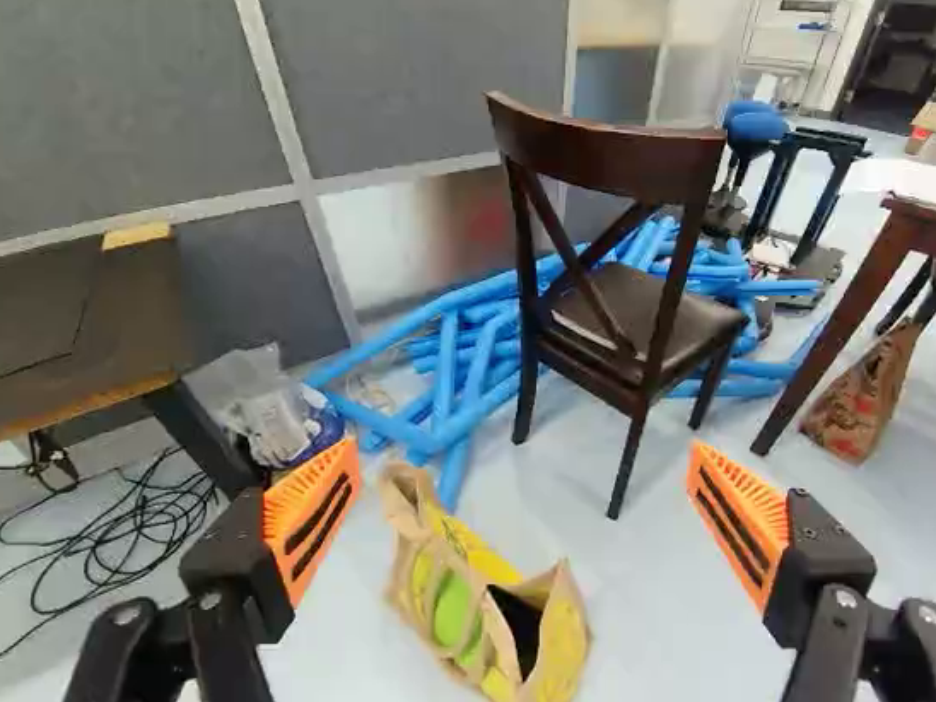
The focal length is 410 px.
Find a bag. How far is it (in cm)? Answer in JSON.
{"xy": [511, 636], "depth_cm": 59.9}
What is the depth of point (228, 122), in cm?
89.6
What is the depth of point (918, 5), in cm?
437.9
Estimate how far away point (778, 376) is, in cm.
140.4
